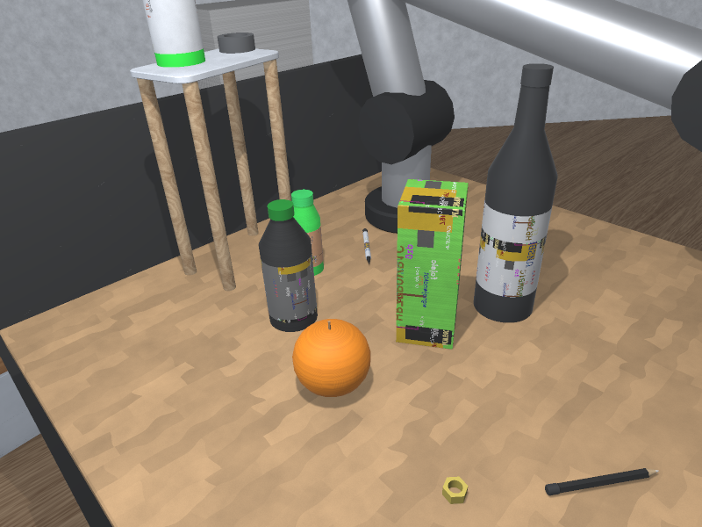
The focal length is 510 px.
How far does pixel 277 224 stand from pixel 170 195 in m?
0.204

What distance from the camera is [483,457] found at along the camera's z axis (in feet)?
1.584

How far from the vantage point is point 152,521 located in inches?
17.34

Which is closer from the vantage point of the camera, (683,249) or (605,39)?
(605,39)

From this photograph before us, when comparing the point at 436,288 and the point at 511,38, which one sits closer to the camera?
the point at 436,288

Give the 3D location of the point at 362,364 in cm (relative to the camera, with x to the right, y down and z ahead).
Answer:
(1.2, 10.4, 52.5)

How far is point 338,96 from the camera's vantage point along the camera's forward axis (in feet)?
3.411

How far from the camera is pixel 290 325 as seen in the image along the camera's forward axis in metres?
0.644

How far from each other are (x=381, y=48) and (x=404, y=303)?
0.395 metres

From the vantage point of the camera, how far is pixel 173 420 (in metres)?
0.534

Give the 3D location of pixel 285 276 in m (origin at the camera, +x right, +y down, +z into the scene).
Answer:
(-0.077, 0.015, 0.605)

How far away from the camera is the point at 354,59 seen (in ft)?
3.396

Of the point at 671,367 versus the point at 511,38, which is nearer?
the point at 671,367

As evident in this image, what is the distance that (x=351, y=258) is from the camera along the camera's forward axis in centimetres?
79.6

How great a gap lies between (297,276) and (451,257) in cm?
18.3

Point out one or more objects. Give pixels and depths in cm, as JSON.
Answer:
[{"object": "box", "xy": [429, 261], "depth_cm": 55.4}, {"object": "bottle", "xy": [518, 207], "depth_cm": 56.6}, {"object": "nut", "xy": [452, 495], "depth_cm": 43.9}]

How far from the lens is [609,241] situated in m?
0.813

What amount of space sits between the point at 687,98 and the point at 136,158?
0.734 m
